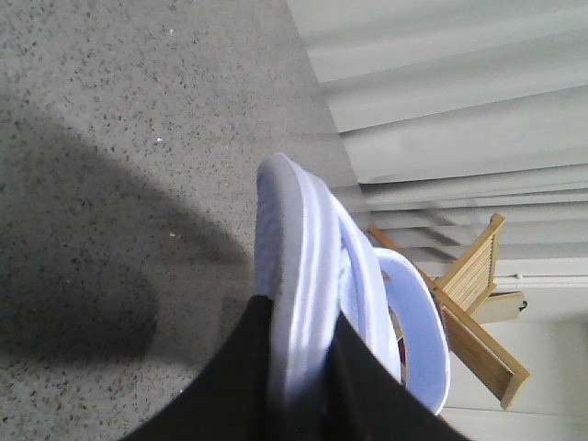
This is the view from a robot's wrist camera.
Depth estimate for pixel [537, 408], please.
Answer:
1598 mm or so.
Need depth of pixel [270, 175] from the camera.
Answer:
134 mm from the camera.
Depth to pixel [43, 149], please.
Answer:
Its depth is about 207 mm.
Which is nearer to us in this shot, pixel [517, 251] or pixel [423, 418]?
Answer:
Closer: pixel [423, 418]
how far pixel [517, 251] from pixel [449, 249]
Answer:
~161 mm
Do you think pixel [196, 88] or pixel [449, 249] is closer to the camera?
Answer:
It's pixel [196, 88].
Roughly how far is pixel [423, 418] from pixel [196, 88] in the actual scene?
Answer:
About 307 mm.
